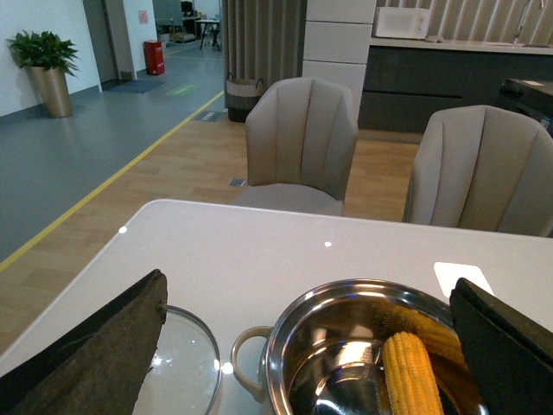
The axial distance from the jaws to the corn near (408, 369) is 16 centimetres.
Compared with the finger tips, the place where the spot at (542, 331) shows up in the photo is lower.
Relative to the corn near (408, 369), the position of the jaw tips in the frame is higher.
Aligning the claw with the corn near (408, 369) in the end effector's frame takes 13 centimetres to the right and 26 centimetres down.
